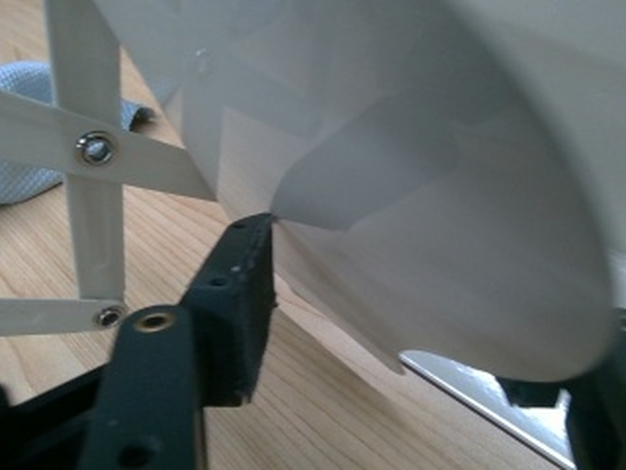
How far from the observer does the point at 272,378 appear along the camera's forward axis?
164 mm

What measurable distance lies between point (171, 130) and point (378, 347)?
6.73 inches

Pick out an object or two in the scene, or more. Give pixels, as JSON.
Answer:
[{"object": "upright panel", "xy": [466, 294]}]

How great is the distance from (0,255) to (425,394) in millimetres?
212

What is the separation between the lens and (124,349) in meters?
0.065

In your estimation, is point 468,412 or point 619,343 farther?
point 468,412

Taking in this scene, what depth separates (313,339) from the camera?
0.169 m

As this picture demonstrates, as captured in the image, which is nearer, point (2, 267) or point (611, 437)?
point (611, 437)

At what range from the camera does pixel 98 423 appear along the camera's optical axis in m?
0.053

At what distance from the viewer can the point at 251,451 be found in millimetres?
152

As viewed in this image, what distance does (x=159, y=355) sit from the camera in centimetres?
6.4

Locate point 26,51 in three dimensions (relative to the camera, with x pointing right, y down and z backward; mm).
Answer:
(-201, -129, -306)

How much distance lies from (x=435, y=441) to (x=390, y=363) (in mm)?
30

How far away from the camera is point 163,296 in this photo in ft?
0.625

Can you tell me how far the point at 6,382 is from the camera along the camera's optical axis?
7.15 inches

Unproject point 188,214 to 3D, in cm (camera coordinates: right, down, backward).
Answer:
(-6.0, -1.0, -21.1)

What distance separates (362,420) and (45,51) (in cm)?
31.9

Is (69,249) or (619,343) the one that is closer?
(619,343)
